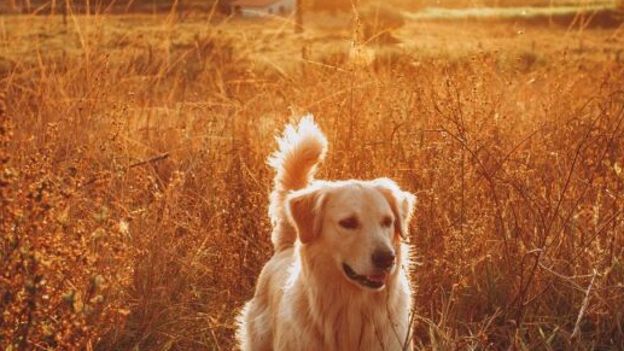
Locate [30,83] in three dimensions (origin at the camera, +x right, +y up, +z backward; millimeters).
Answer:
(-2125, 685, -5879)

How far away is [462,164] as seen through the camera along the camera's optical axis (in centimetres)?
397

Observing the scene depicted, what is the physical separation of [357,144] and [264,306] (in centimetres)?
156

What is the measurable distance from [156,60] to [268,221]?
250 centimetres

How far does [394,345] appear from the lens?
283cm

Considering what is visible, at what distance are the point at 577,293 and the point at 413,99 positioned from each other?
2.14 m

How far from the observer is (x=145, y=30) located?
20.3ft

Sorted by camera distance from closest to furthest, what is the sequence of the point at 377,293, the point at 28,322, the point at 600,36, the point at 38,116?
the point at 28,322 < the point at 377,293 < the point at 38,116 < the point at 600,36

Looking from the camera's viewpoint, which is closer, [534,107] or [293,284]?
[293,284]

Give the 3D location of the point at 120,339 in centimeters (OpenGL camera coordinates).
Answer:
(-93, -80, -364)

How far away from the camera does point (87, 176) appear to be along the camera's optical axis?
411 centimetres

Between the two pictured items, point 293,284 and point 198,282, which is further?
point 198,282

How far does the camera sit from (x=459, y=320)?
376 cm

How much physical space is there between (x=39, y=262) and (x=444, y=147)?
2.99 m

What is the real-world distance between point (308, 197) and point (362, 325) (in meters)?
0.55

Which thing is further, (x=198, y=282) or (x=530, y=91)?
(x=530, y=91)

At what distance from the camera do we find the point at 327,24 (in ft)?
102

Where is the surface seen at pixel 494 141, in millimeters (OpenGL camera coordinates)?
(1095, 201, -4515)

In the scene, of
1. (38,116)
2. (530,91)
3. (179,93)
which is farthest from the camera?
(179,93)

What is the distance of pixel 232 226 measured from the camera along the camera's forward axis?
4.38 m

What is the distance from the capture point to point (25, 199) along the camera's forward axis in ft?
5.84

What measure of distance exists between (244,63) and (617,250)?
9839 mm

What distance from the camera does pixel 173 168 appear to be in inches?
211
